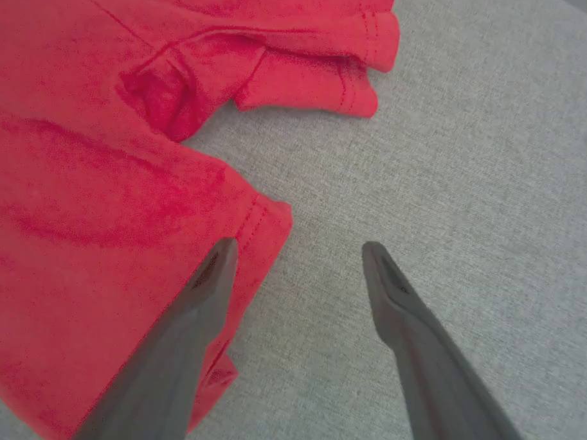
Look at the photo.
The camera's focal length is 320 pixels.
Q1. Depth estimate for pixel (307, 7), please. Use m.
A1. 0.135

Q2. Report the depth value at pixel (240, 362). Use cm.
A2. 13.3

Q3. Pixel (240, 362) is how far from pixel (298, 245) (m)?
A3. 0.055

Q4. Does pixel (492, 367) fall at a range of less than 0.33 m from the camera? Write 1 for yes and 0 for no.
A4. 1

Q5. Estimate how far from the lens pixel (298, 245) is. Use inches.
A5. 5.6

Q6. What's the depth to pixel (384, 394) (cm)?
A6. 13.7

